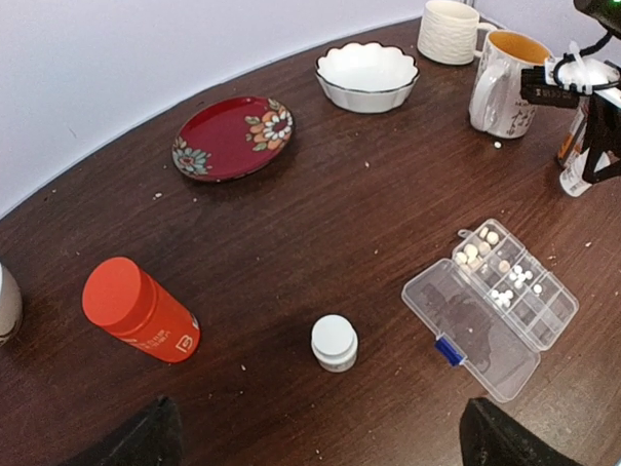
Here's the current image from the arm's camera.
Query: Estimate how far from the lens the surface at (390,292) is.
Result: 300 mm.
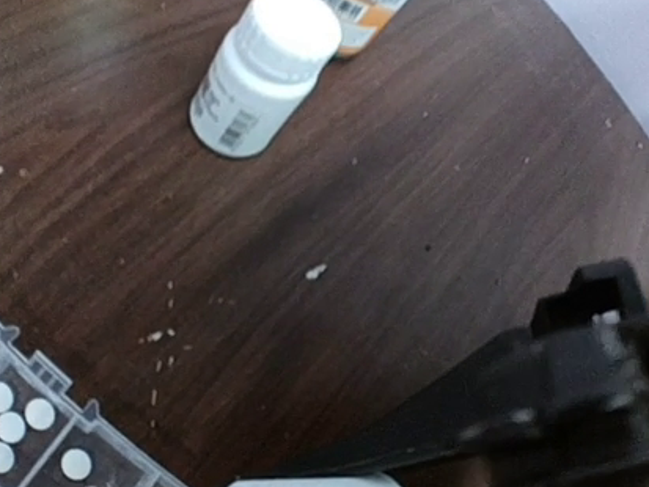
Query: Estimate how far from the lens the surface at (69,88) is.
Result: 166 mm.
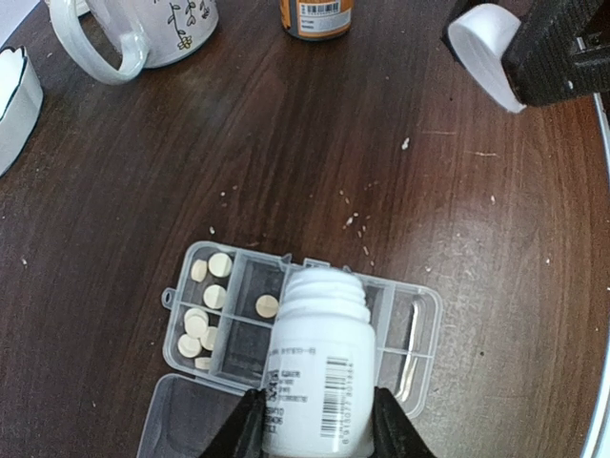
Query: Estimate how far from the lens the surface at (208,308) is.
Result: 155 mm.
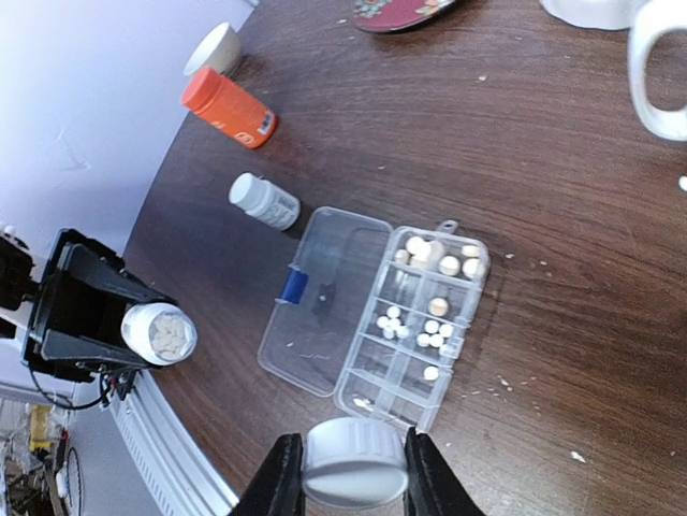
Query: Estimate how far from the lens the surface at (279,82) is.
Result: 443 mm.
